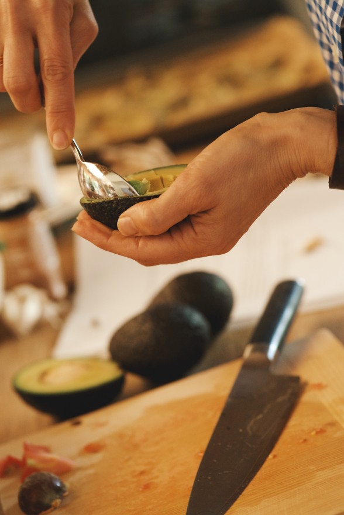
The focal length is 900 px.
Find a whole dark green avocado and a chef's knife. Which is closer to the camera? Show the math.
Whole dark green avocado: pixel (162, 342), depth ≈ 76.7 cm
Chef's knife: pixel (249, 411), depth ≈ 68.9 cm
Depths: 68.9 < 76.7
Closer: chef's knife
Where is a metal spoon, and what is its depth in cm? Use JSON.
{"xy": [100, 179], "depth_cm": 66.2}
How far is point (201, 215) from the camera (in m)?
0.657
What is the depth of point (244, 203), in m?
0.658
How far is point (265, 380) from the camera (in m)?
0.723
